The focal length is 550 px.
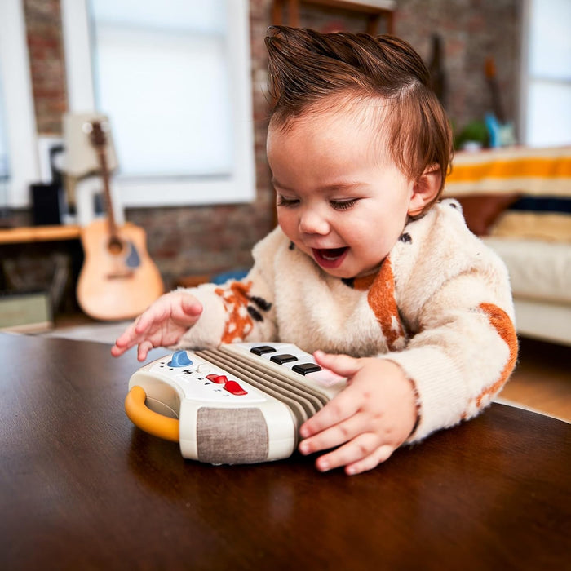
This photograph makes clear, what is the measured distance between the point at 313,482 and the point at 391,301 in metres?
0.33

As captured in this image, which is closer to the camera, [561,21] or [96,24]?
[96,24]

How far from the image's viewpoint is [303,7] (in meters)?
3.49

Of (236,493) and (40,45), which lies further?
(40,45)

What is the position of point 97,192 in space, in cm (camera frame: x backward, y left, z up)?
(-278, 95, 47)

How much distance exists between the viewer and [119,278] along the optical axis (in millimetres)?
2691

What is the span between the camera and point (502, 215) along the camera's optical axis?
2.36 meters

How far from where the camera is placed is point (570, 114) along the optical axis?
4945mm

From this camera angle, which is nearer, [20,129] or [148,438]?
[148,438]

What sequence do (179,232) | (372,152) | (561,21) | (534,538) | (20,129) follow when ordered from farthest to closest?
(561,21), (179,232), (20,129), (372,152), (534,538)

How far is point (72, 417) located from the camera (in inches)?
21.6

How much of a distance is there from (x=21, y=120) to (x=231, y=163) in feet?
3.96

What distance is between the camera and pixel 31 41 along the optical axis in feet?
8.97

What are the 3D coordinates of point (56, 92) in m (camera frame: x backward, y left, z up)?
(-2.85, 1.19, 1.00)

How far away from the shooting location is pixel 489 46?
4.56 m

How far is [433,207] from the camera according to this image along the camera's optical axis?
73 cm

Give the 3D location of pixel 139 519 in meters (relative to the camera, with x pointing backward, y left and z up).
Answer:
(-0.36, 0.10, -0.15)

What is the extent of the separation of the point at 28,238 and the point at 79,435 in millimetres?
2337

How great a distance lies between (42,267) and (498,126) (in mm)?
3098

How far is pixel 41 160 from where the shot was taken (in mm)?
2814

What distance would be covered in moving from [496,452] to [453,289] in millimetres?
207

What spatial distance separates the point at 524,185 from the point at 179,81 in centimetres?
201

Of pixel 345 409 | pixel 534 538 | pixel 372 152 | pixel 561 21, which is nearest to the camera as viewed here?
pixel 534 538
